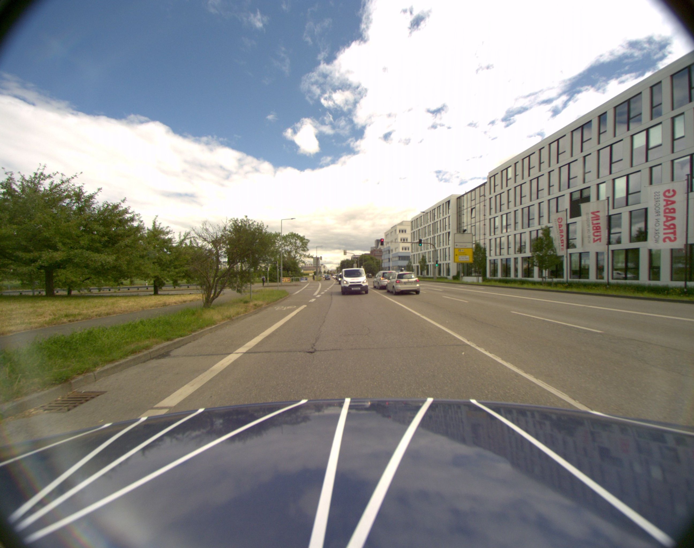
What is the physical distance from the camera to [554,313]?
8710 millimetres

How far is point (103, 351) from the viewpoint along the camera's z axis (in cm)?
446

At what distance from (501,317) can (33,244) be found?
20734mm

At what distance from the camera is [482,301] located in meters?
12.4

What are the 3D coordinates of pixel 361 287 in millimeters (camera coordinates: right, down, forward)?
(1003, 803, 18406)

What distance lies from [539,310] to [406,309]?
16.2ft

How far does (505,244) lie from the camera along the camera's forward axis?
38089mm

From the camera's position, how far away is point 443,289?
20956mm

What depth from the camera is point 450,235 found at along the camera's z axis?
178 feet

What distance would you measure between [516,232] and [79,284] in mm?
52806

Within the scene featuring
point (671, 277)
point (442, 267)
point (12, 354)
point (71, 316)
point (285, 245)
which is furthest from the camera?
point (285, 245)

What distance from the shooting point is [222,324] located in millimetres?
7756

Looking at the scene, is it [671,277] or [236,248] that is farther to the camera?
[671,277]

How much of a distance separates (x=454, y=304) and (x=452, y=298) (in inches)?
93.3

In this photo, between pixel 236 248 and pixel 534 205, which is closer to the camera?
pixel 236 248

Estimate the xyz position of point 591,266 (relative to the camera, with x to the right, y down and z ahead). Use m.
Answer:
(25.96, -1.13, 26.02)

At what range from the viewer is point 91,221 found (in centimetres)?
1256

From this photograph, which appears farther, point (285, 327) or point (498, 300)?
point (498, 300)

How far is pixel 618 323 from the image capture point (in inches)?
266

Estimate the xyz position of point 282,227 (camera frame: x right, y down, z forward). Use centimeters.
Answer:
(-1024, -762, 3799)

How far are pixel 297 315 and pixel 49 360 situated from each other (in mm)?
6612

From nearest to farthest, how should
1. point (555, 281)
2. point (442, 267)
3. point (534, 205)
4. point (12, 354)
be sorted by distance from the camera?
point (12, 354)
point (555, 281)
point (534, 205)
point (442, 267)

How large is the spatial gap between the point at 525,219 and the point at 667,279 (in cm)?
1696
